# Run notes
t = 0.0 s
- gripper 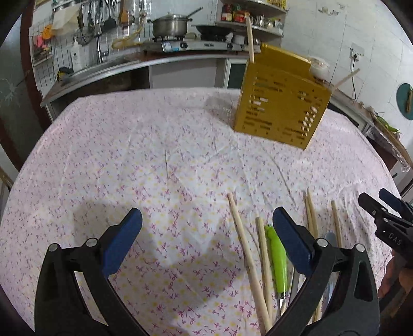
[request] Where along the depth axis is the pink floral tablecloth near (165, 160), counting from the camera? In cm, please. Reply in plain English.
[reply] The depth is 21.4 cm.
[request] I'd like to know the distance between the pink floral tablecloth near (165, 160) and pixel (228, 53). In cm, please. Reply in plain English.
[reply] That's roughly 115.7 cm.
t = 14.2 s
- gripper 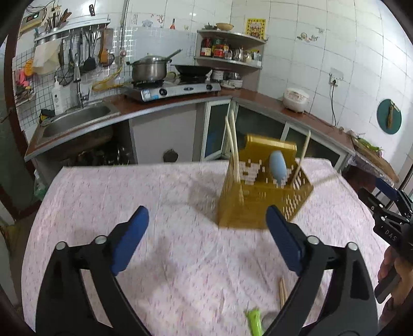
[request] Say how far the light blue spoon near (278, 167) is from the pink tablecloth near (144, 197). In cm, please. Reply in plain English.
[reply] 28.1 cm
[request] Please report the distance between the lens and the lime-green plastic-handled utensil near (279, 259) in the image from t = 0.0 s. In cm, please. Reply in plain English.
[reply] Roughly 13.2 cm from the viewpoint.
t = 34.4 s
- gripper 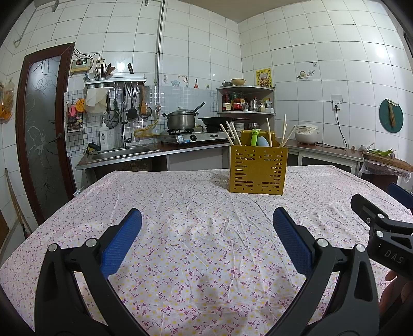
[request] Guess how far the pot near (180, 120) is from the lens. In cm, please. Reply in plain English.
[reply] Its depth is about 125.6 cm.
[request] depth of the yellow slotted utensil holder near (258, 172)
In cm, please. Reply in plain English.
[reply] 40.1 cm.
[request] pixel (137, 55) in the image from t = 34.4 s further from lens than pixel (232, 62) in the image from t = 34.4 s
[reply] no
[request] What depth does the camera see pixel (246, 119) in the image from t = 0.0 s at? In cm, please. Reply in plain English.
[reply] Maybe 26.0 cm.
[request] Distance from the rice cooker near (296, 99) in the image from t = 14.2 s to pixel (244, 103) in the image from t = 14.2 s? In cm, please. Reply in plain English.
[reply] Somewhere around 45.1 cm.
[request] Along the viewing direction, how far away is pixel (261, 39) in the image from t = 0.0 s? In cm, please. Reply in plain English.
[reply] 135.9 cm or so.
